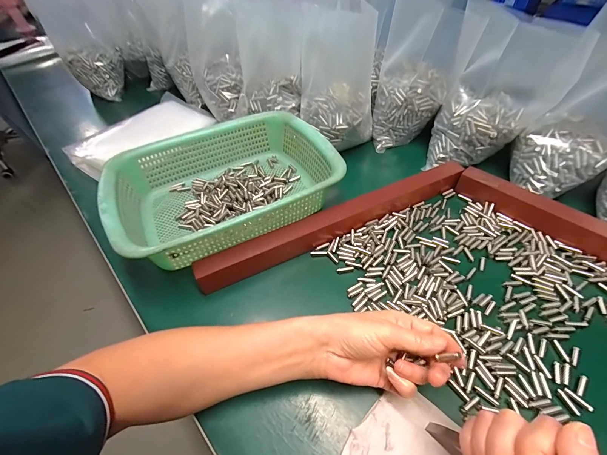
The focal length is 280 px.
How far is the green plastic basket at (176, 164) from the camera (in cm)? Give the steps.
Opposite edges: (103, 227), (336, 148)
Real span ≈ 35.6 cm
Apparent span = √((336 - 103)² + (227 - 148)²) = 246 px
Depth = focal length × real span / apparent span = 280 × 35.6 / 246 = 40.5 cm
